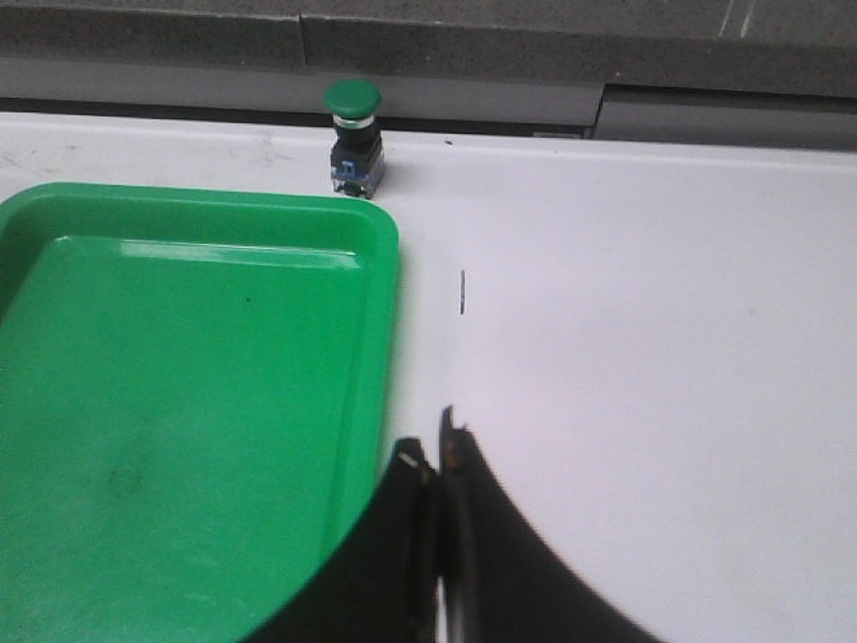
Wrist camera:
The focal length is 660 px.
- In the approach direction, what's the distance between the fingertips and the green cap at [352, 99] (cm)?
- 36.0 centimeters.
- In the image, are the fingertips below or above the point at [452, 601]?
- Above.
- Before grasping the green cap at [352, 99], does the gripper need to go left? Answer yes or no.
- Yes.
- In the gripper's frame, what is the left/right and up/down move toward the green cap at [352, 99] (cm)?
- Left: 5.3 centimeters and up: 4.5 centimeters.
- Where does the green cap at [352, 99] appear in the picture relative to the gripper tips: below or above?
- Above.
